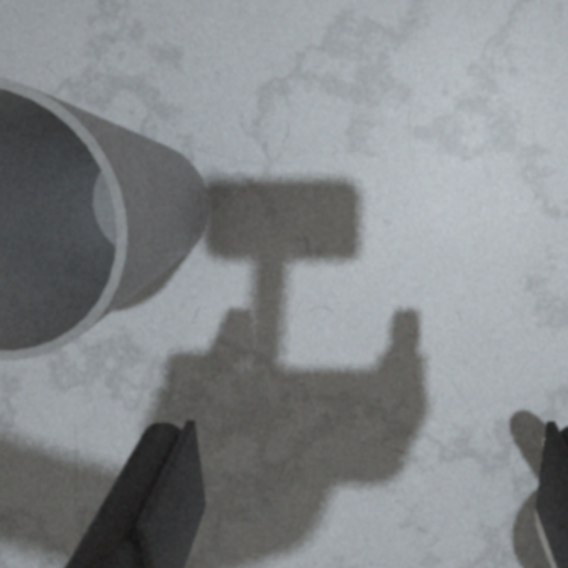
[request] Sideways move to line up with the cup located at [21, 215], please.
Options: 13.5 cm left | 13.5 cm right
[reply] 13.5 cm left
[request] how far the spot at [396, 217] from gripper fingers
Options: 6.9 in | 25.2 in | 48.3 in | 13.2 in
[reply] 6.9 in
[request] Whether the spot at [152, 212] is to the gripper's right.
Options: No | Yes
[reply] No
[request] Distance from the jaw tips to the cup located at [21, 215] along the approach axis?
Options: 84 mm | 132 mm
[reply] 132 mm
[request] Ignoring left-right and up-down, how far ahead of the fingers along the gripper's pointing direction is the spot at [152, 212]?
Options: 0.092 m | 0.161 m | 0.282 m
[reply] 0.092 m
